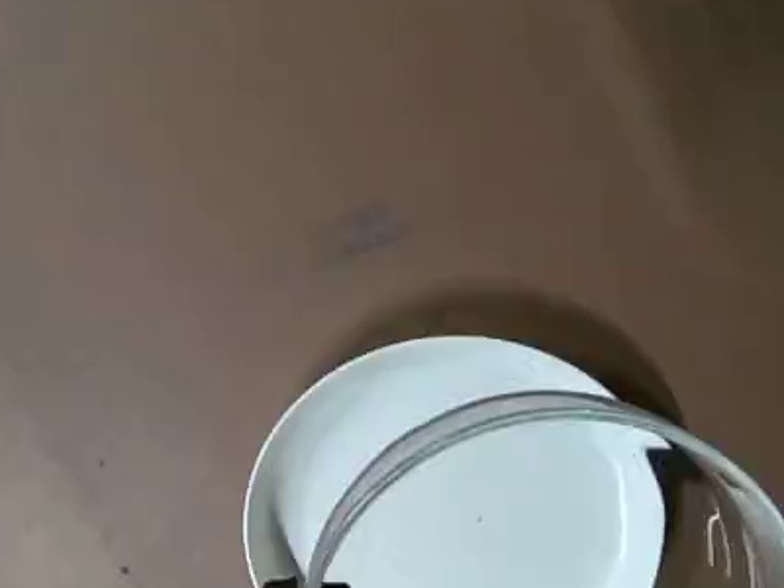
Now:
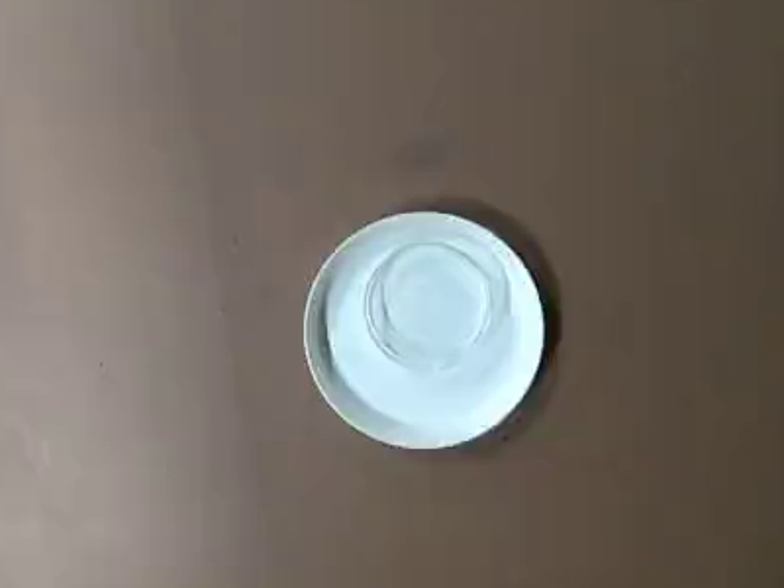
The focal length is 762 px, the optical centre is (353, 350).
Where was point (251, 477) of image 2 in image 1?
out of view
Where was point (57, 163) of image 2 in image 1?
out of view
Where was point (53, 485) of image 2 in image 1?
out of view
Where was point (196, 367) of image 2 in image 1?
out of view
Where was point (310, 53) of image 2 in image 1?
[108, 121]
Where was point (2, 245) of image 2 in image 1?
out of view
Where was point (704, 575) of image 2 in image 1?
out of view
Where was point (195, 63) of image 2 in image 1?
out of view
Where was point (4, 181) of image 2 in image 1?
out of view
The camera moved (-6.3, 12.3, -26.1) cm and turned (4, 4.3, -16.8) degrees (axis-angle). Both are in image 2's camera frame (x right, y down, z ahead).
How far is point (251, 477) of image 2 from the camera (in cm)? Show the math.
In image 1: out of view, so can't triangulate
Depth ≈ 63.4 cm
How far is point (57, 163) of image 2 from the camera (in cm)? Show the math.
In image 1: out of view, so can't triangulate
Depth ≈ 60.1 cm
